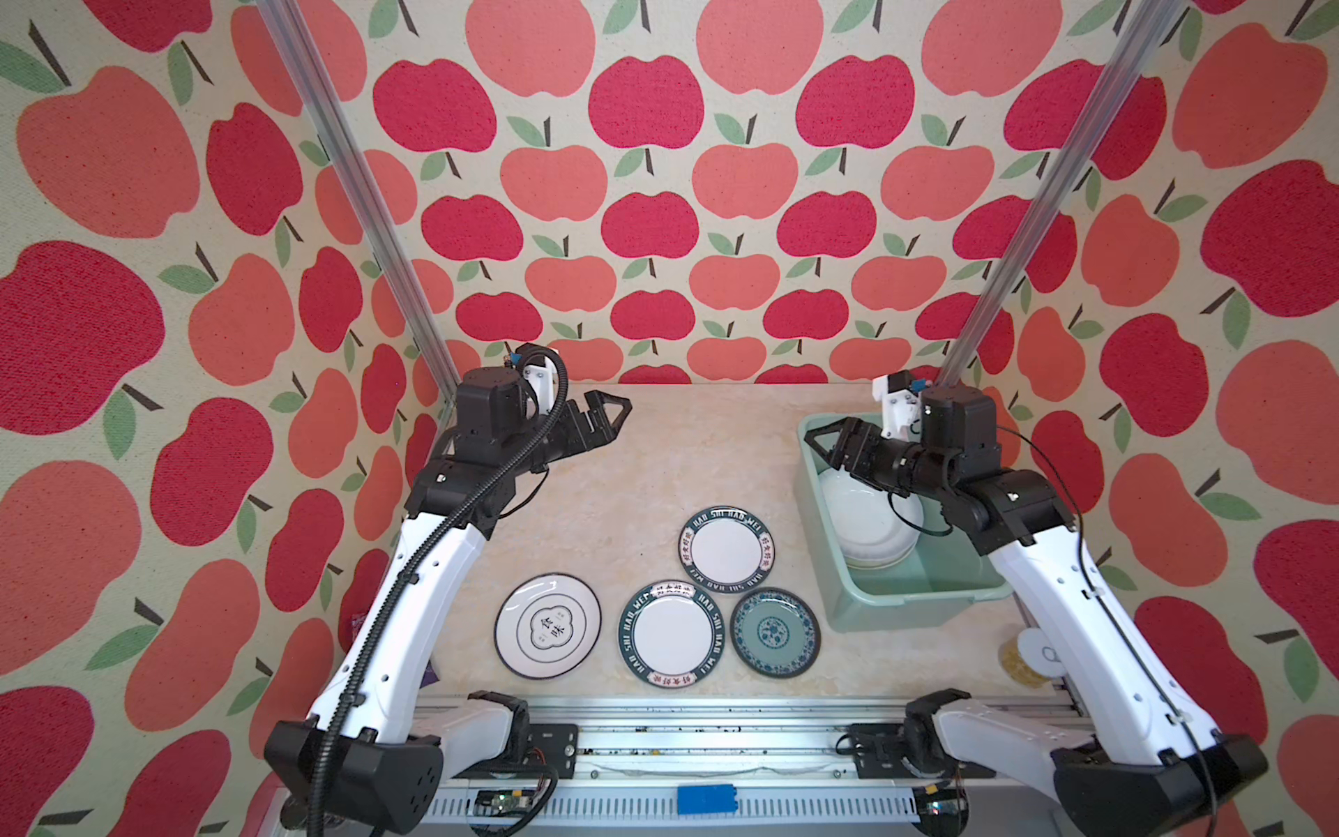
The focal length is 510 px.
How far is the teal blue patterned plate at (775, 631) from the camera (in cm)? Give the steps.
Actual size ≈ 15.1 cm
Edge pixels: (775, 584), (775, 678)
Size in the image = 678 − 584 = 94 px
Distance = focal length × actual size ÷ size in the image = 510 × 15.1 ÷ 94 = 81.9 cm
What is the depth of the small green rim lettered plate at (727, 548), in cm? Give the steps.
Actual size ≈ 17.3 cm
Edge pixels: (727, 504), (727, 592)
Size in the image = 592 − 504 = 88 px
Distance = focal length × actual size ÷ size in the image = 510 × 17.3 ÷ 88 = 100.3 cm
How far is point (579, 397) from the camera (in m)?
1.226
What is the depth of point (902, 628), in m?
0.875
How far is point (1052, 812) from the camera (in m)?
0.705
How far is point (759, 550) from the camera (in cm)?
95.6
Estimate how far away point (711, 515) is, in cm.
99.9
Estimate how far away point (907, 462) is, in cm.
57.7
